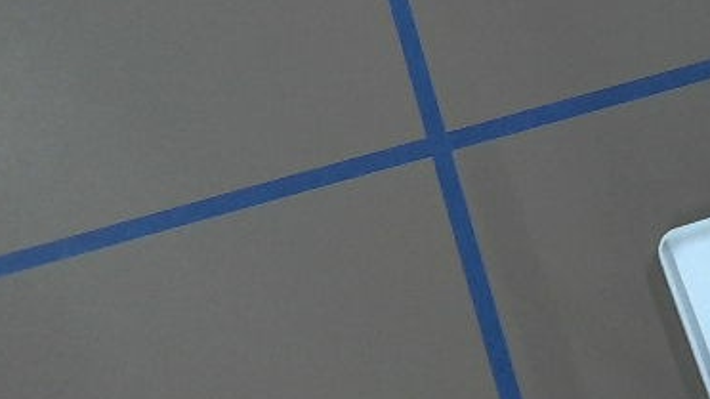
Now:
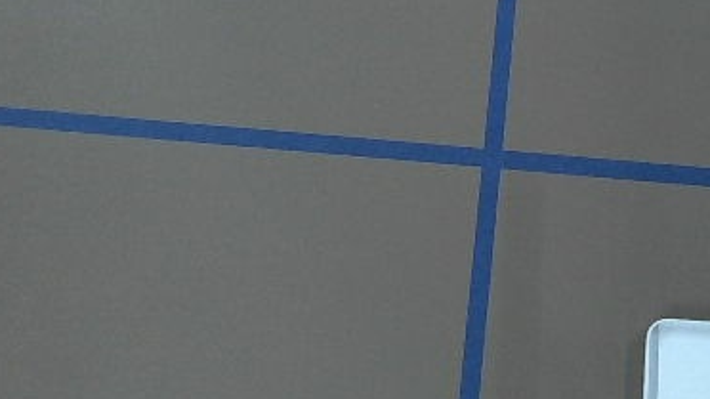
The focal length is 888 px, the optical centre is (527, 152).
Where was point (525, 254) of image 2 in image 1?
[509, 224]
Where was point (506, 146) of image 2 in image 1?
[448, 127]
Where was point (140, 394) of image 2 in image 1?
out of view
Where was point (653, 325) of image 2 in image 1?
[661, 242]
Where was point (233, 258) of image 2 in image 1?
[211, 342]
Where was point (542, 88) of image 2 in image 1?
[464, 59]
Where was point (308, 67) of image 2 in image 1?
[220, 124]
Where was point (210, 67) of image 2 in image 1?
[120, 161]
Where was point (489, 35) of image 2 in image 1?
[392, 27]
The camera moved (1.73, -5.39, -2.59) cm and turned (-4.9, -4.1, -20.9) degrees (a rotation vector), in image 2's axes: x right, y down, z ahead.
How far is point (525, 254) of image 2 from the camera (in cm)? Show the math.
Same point in image 1: (509, 224)
Lens distortion: small
With the camera's turn undone = (509, 224) rotated by (4.9, 4.1, 20.9) degrees = (560, 150)
Disparity in y = 150 - 254 = -104 px
Pixels from centre = 150 - 152 = -2 px
Depth = (focal length · move down - pixels from centre · move ahead) / disparity = (888 · (-5.39) - (-2) · (-2.59)) / (-104) = (-4786.32 - 5.18) / (-104) = -4791.5 / (-104) = 46.1 cm
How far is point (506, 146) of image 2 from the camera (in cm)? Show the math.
Same point in image 1: (448, 127)
Lens distortion: small
With the camera's turn undone = (448, 127) rotated by (4.9, 4.1, 20.9) degrees = (538, 37)
Disparity in y = 37 - 146 = -109 px
Pixels from centre = 37 - 152 = -115 px
Depth = (focal length · move down - pixels from centre · move ahead) / disparity = (888 · (-5.39) - (-115) · (-2.59)) / (-109) = (-4786.32 - 297.85) / (-109) = -5084.17 / (-109) = 46.6 cm
